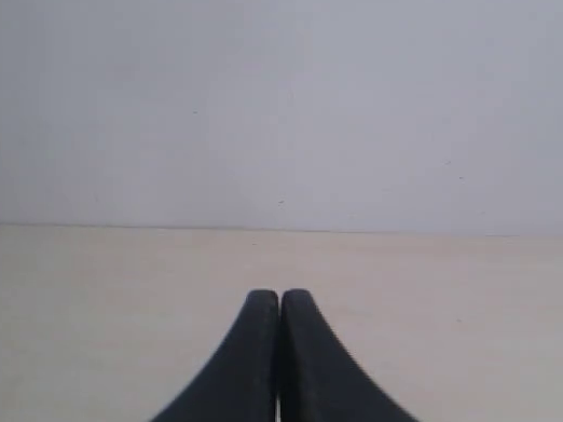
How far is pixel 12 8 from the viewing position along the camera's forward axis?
0.664 metres

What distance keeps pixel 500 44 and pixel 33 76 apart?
59.2 centimetres

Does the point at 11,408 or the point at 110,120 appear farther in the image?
the point at 110,120

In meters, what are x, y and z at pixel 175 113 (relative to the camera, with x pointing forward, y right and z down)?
(0.706, -0.143, -0.130)

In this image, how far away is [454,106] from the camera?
639 mm

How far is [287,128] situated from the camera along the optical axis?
691 mm

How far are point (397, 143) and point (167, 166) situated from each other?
32.1 cm

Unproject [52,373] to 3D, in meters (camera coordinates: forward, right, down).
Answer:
(0.568, -0.239, 0.169)

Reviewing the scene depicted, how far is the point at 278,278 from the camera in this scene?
67.2 centimetres

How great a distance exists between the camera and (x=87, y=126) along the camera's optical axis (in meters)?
0.740

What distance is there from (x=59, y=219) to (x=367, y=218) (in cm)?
47.8

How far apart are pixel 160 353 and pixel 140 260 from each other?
183 millimetres

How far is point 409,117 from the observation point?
65.5 cm

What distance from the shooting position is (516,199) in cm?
69.3

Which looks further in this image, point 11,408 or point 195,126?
point 195,126

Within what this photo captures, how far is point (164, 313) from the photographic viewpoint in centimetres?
63.4

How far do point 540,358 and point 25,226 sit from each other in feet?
2.398

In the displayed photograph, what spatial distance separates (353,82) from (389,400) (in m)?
0.600

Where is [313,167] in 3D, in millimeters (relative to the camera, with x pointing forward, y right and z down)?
(716, 43, -58)

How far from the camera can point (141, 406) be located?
525 millimetres
